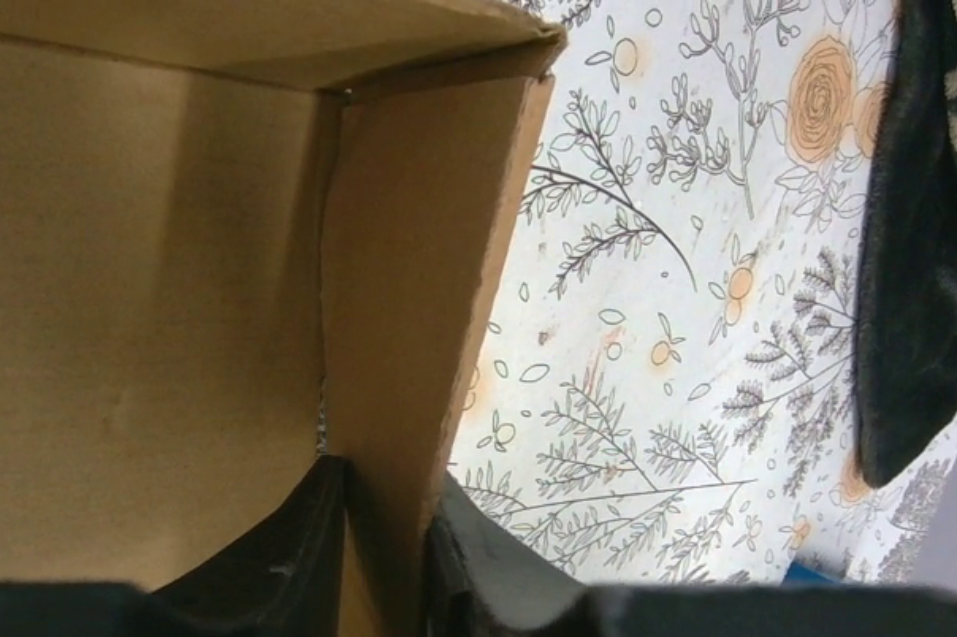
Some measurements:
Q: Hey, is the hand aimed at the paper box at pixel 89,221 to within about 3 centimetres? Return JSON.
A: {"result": false}
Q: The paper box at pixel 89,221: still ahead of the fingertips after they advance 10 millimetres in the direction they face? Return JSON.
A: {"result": true}
